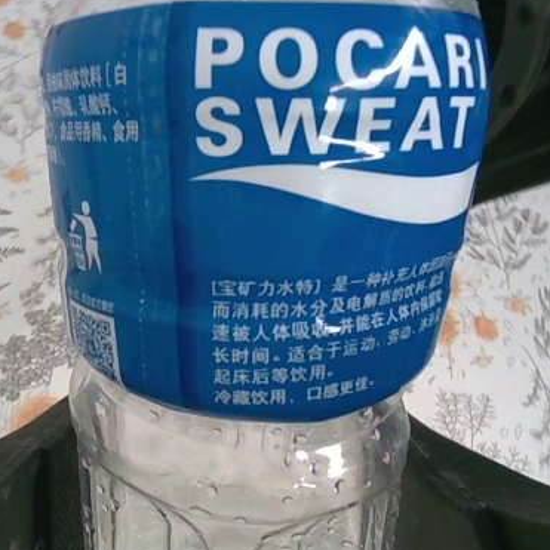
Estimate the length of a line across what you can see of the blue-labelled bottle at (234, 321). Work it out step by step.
Actual span ≈ 5.0 cm
Opposite edges: (68, 321), (439, 321)
Span in pixels = 439 - 68 = 371 px
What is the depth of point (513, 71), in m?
0.212
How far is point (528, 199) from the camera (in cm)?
51.9
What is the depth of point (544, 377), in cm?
45.0
